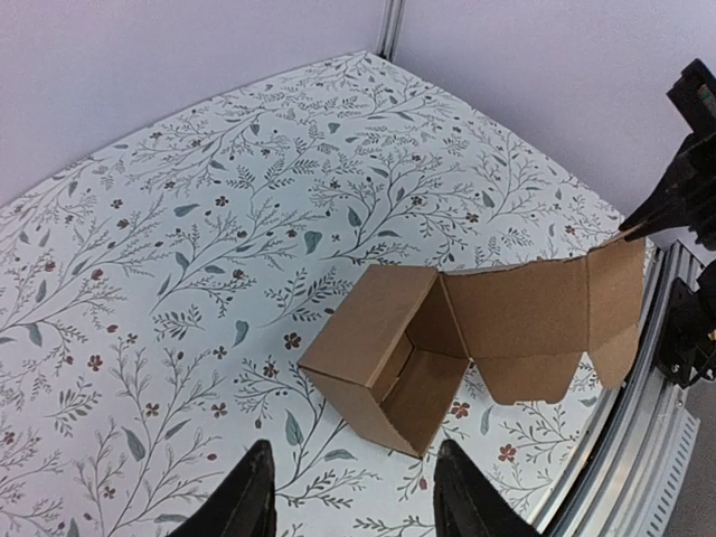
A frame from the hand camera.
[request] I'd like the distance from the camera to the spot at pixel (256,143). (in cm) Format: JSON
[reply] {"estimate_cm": 51.1}
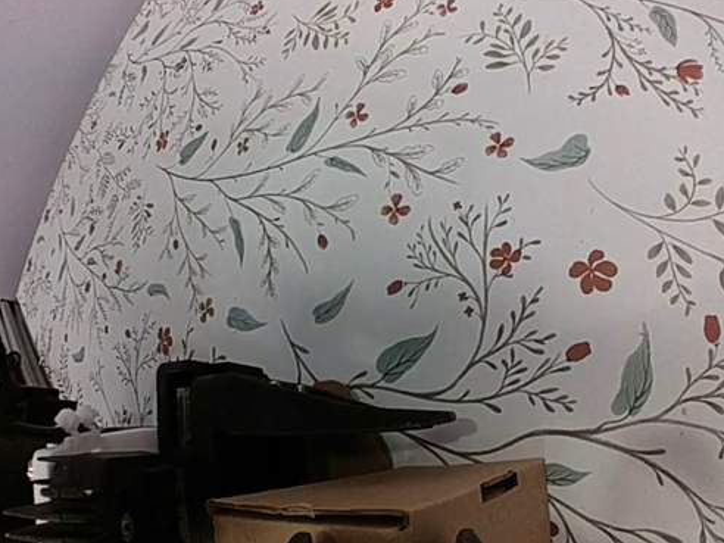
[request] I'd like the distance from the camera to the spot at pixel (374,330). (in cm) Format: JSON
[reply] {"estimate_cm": 21.8}
